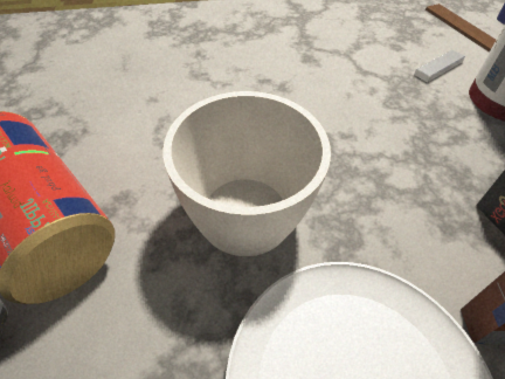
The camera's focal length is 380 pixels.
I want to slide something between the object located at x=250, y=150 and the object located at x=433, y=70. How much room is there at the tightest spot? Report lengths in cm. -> 19.8 centimeters.
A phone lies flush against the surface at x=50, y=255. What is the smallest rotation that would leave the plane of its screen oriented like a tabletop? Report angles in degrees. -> 90°.
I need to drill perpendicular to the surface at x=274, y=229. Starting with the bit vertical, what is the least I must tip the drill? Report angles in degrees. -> 81°.
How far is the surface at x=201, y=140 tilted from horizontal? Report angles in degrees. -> 80°.
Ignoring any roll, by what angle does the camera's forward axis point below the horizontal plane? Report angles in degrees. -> 53°.
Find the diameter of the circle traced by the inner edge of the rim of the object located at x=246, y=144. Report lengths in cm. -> 8.9 centimeters.
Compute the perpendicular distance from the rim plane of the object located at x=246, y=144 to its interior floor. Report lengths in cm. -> 7.2 centimeters.
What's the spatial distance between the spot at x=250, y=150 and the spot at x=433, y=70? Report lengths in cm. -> 22.6 centimeters.
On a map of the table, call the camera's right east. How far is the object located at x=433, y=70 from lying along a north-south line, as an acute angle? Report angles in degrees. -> 51°.
